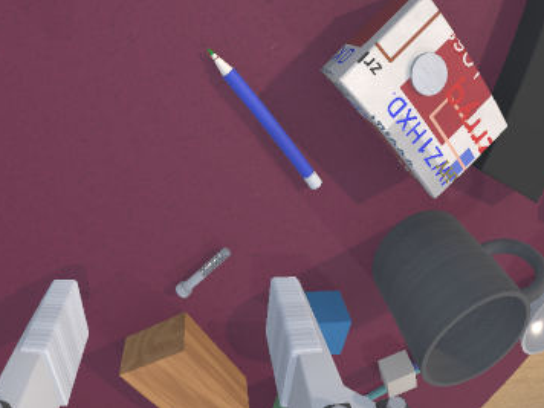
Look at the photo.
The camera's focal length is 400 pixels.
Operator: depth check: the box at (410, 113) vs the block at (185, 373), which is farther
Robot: block
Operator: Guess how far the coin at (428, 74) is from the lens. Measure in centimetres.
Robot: 16.7
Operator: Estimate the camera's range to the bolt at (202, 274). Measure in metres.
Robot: 0.229
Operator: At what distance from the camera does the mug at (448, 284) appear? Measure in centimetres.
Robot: 18.8
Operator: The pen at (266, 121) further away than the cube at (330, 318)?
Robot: no
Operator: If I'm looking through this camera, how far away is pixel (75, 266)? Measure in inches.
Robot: 8.7
